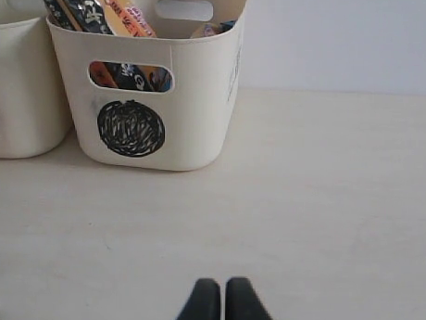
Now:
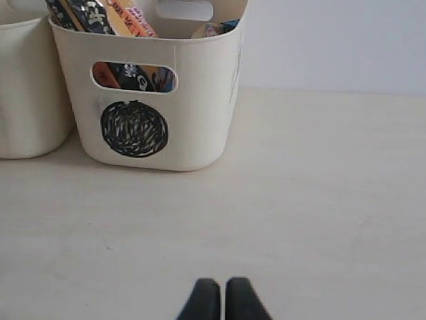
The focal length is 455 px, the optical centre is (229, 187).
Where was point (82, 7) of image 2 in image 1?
[79, 6]
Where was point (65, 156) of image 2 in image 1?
[63, 155]
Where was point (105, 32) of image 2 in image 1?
[102, 31]
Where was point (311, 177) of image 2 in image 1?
[309, 177]
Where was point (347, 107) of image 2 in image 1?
[346, 107]
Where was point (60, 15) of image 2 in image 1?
[57, 14]
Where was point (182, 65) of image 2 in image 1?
[179, 65]
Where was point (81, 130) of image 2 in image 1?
[78, 130]
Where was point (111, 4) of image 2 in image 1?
[109, 3]
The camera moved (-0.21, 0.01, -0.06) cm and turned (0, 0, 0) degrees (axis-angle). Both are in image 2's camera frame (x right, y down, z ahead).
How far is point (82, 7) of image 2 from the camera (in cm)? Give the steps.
Match in image 1: (79, 6)
Lens distortion: small
Corrected for the turn = (79, 6) rotated by (0, 0, 0) degrees = (79, 6)
Disparity in x = 79 - 82 = -3 px, too small to triangulate
Estimated depth ~ 43.3 cm
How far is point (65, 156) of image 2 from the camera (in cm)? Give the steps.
Match in image 1: (63, 155)
Lens distortion: small
Corrected for the turn = (63, 155) rotated by (0, 0, 0) degrees = (63, 155)
Disparity in x = 63 - 65 = -2 px, too small to triangulate
Estimated depth ~ 50.4 cm
